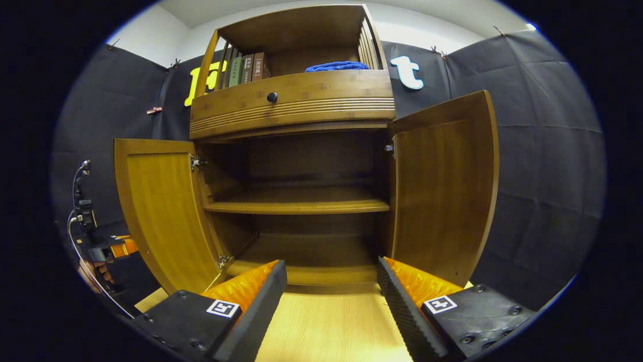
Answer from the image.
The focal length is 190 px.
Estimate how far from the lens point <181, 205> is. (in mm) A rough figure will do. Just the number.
131
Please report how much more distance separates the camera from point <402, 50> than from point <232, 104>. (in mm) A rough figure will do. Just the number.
163
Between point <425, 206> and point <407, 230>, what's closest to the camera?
point <425, 206>
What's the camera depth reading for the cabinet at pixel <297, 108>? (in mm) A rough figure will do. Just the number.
134
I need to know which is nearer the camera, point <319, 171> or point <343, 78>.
point <343, 78>
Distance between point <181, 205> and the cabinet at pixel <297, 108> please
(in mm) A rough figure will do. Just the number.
137
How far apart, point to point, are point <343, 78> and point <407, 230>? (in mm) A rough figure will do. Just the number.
140
